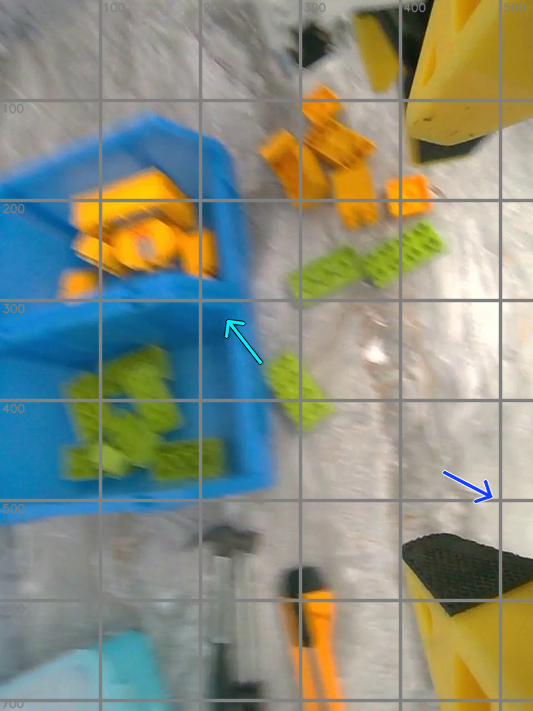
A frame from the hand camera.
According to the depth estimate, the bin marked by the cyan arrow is 14.1 in from the camera.
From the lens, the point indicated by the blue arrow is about 12.6 in away.
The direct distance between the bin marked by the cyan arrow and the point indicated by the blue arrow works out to 9.5 in.
